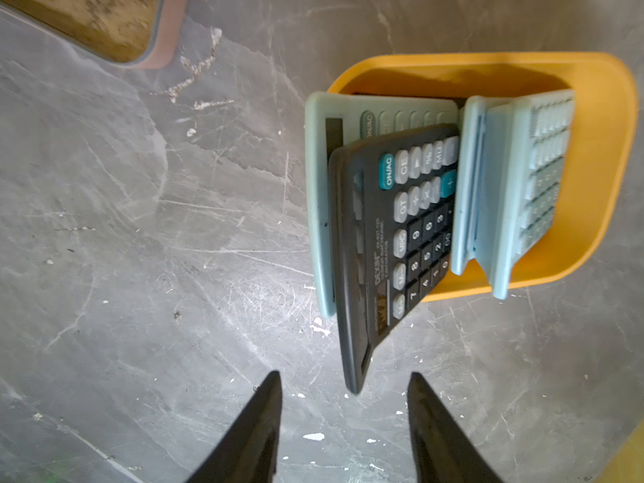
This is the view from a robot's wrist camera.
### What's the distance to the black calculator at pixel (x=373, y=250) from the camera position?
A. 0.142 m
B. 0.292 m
A

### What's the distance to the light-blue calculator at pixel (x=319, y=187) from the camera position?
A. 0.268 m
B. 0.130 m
B

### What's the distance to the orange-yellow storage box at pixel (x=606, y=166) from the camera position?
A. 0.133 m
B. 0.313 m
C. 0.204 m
C

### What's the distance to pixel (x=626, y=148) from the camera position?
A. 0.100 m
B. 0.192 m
B

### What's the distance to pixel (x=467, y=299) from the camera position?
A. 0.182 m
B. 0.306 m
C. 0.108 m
B

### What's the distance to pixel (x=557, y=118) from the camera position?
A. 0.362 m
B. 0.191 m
B

